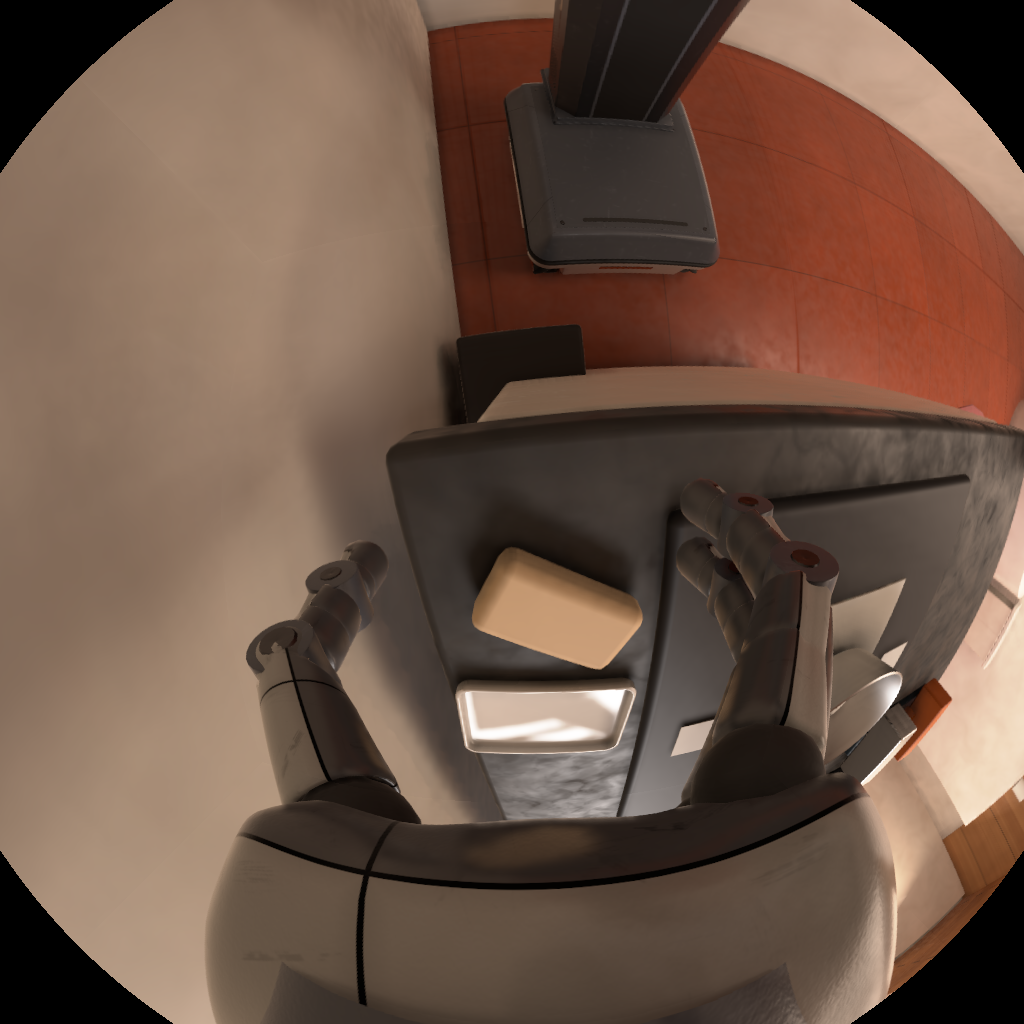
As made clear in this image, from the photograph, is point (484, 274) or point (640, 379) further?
point (484, 274)

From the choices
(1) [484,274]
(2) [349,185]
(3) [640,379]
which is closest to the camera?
(2) [349,185]

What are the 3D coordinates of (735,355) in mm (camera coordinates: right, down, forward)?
(689, -482, 926)

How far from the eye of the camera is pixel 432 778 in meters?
0.38

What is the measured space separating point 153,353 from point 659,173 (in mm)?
955

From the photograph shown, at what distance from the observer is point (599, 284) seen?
2.872 feet

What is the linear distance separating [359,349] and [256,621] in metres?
0.28

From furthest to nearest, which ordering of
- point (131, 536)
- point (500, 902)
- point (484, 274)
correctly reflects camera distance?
point (484, 274), point (131, 536), point (500, 902)

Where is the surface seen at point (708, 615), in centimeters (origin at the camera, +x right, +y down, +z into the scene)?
(12.4, 6.5, 20.5)

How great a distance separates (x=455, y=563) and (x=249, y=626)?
0.13 meters

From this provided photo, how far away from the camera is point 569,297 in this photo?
89.5 cm

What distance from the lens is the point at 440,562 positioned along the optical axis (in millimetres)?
208

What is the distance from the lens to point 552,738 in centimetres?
27.1

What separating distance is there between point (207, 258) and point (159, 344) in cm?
6.4

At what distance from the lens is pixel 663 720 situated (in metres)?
0.25

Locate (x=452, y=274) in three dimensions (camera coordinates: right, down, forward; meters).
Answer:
(-0.165, -0.658, 0.871)

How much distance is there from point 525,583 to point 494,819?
84.2cm

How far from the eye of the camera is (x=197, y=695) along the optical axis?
11.1 cm

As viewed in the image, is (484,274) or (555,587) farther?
(484,274)

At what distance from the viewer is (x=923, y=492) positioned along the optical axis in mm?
165

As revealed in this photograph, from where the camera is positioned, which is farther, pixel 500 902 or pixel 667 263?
pixel 667 263

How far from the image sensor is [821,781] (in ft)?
0.07

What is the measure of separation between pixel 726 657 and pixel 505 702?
166mm
